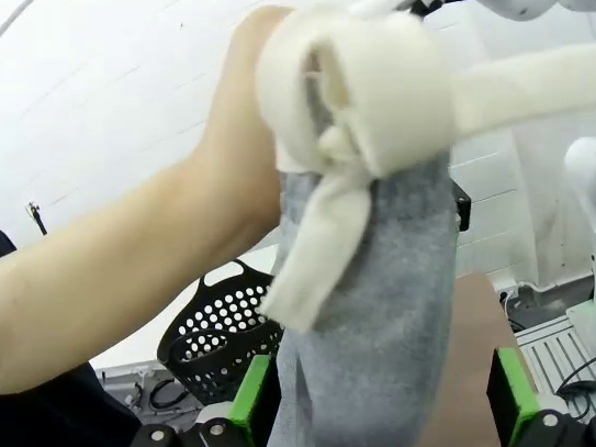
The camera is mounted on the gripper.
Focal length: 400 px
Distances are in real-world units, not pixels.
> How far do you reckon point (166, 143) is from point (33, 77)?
0.900 m or so.
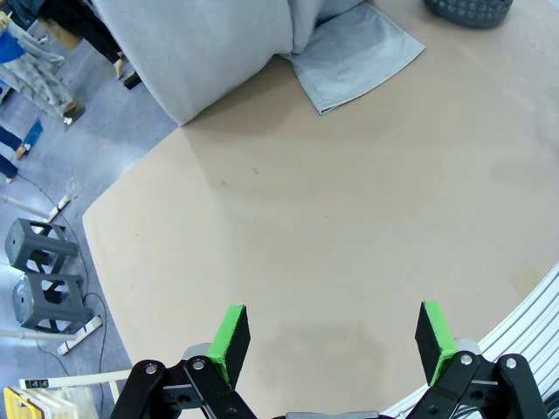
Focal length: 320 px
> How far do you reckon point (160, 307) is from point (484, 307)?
0.491 m or so.
